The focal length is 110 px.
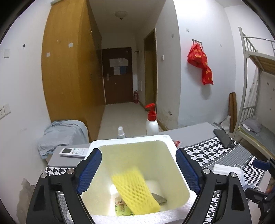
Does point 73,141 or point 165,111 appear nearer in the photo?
point 73,141

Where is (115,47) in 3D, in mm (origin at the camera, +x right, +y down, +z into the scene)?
(-799, -2533, 3018)

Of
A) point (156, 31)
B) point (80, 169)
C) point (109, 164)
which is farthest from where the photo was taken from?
point (156, 31)

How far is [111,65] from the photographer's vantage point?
10.697ft

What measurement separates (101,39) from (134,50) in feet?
4.196

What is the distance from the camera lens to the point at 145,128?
2.140 metres

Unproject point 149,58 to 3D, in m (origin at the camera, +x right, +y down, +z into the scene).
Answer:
(0.283, -1.571, 2.379)

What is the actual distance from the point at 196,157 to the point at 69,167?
50.4 centimetres

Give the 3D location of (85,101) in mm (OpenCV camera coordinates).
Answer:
(-745, -263, 1340)

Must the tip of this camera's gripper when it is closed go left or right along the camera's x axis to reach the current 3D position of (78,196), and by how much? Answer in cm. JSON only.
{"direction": "left", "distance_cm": 3.7}

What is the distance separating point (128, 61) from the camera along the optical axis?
3341 mm

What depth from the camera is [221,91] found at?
145.5 cm

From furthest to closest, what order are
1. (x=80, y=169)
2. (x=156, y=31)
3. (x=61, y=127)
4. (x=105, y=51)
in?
(x=105, y=51) > (x=156, y=31) > (x=61, y=127) > (x=80, y=169)

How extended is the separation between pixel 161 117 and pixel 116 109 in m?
1.709

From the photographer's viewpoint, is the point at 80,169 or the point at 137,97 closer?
the point at 80,169

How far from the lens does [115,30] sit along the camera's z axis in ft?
8.130

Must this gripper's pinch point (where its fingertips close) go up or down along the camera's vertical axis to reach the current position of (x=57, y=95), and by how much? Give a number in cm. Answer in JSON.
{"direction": "up", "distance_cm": 34.9}

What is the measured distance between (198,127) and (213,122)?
1564 millimetres

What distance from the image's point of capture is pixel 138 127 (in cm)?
220.1

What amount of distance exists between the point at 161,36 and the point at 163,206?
6.854ft

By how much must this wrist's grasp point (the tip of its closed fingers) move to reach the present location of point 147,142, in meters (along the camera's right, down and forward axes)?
(0.020, 0.010, 0.086)

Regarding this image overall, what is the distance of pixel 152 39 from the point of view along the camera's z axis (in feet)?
5.935

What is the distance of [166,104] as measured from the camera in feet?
5.805

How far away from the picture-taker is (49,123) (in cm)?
111.5

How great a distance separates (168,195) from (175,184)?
0.189 ft

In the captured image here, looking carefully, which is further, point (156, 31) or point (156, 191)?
point (156, 31)

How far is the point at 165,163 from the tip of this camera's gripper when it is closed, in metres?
0.101
